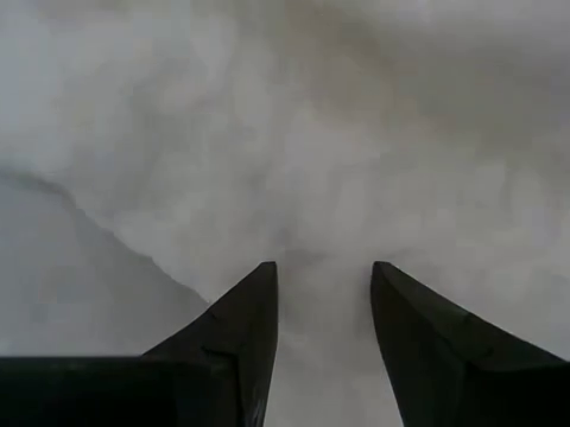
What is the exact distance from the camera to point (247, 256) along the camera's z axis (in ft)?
0.399

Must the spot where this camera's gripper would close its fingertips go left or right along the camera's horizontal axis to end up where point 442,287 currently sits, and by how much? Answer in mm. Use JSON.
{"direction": "right", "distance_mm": 39}

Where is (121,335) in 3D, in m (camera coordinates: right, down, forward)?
(-0.050, 0.037, 0.118)

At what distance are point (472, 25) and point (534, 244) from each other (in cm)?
7.2

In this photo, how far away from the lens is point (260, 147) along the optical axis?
11.6 centimetres

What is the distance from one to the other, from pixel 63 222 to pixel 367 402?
11.1 centimetres

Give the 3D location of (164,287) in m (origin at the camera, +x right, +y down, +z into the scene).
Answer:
(-0.038, 0.024, 0.123)

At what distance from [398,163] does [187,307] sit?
0.081 metres

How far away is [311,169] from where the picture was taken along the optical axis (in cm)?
11.7

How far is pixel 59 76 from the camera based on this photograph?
0.115 m

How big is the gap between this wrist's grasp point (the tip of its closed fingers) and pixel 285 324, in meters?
0.023

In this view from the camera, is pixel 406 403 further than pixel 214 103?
No

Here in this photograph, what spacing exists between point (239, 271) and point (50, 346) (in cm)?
6.1

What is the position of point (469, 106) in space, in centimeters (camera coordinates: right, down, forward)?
(6.0, -3.5, 12.4)

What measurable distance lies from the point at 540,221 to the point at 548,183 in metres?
0.013

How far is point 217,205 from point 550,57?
0.385 ft

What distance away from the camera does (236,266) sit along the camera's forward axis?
12.2 cm

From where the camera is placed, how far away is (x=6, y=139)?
0.114 metres

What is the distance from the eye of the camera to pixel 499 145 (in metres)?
0.123

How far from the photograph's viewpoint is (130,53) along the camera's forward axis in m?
0.114

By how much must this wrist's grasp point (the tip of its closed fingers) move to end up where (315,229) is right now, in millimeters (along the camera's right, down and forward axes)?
(-2, -14, 9)

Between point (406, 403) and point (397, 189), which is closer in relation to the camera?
point (406, 403)

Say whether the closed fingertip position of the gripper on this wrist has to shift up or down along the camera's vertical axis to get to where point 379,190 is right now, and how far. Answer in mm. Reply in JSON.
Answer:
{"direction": "up", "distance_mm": 26}

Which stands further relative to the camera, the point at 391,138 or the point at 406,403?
the point at 391,138

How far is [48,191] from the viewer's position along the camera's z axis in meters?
0.120
